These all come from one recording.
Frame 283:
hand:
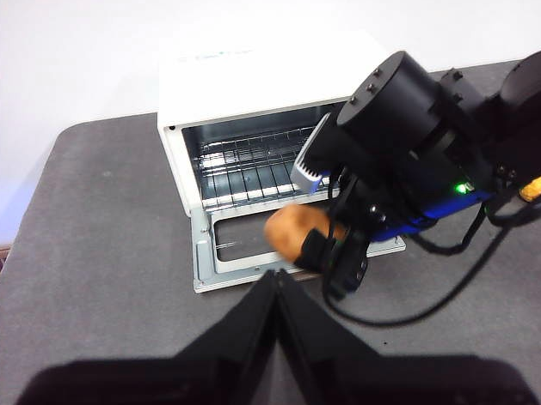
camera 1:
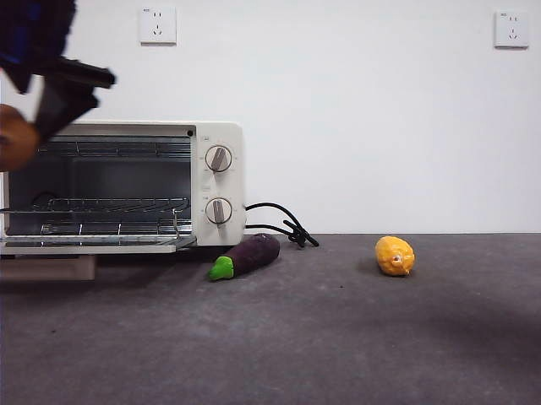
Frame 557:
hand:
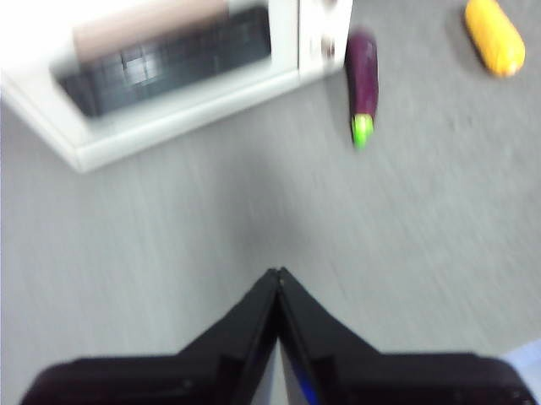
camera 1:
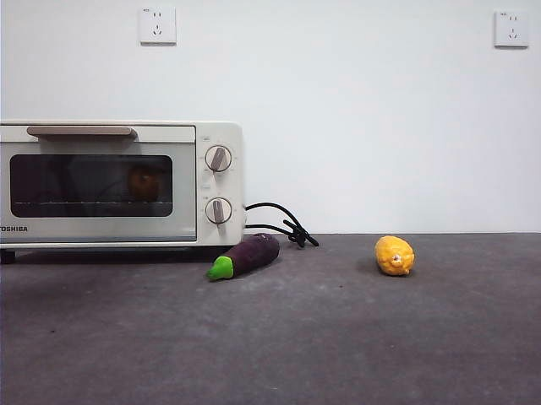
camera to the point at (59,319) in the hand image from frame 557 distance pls 16.7 in
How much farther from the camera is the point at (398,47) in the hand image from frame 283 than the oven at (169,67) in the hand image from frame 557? 20.0 in
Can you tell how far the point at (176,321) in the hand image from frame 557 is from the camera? 16.4 in
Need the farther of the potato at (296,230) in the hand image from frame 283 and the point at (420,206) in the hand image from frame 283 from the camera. The potato at (296,230) in the hand image from frame 283
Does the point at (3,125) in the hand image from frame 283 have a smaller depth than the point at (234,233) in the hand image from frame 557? Nope
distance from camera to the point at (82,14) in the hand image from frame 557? 12.6 in
